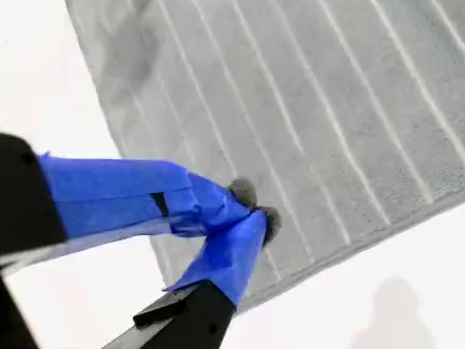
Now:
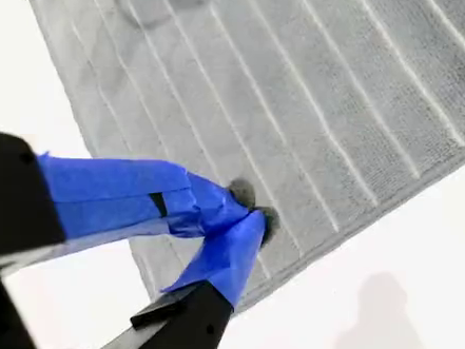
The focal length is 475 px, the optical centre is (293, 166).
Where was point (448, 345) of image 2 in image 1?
[460, 347]
